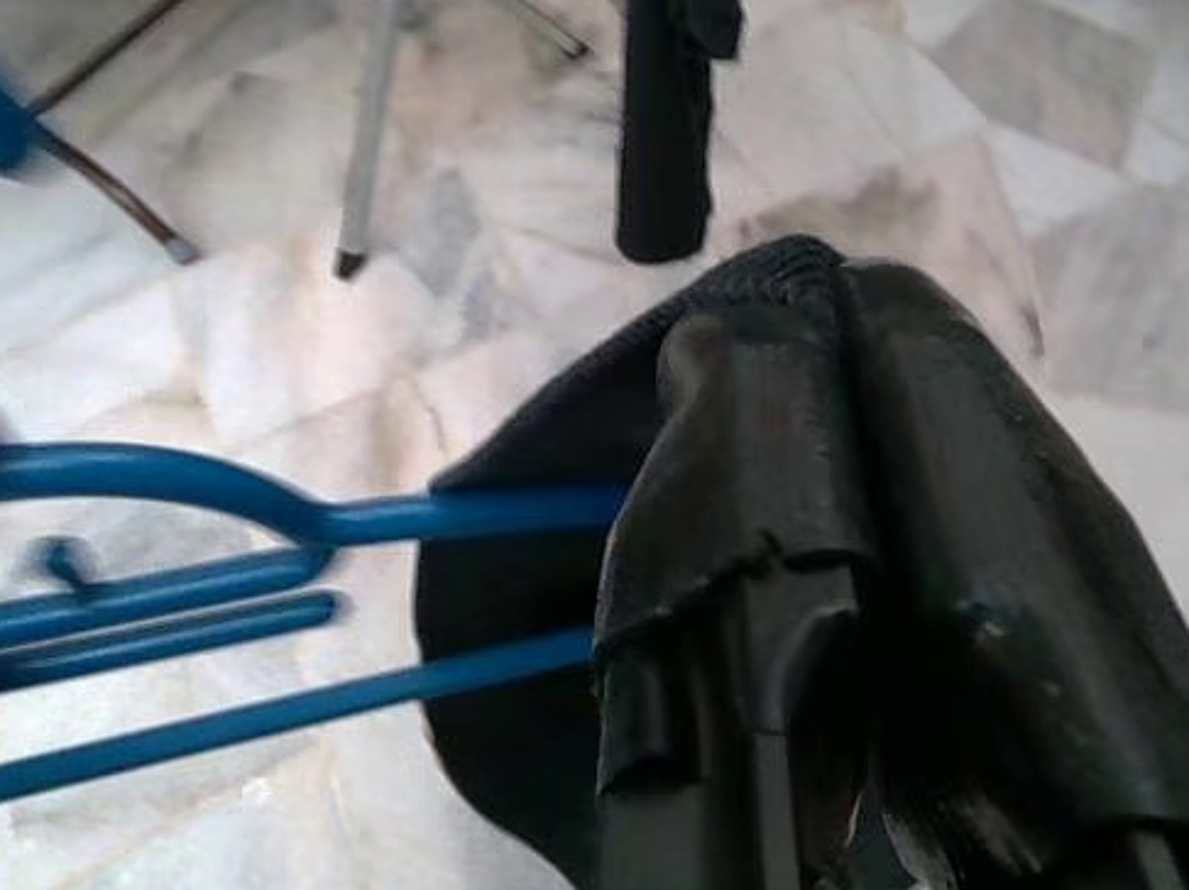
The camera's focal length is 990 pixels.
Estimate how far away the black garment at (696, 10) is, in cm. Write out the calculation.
Physical size ~ 7.9 cm
Endpoints: (624, 9), (741, 12)
Size in pixels = sqrt((741 - 624)**2 + (12 - 9)**2) = 117 px
Depth = focal length * physical size / size in pixels = 990 * 7.9 / 117 = 66.8 cm
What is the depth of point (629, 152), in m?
0.760
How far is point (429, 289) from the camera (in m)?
1.081
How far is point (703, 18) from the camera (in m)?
0.649
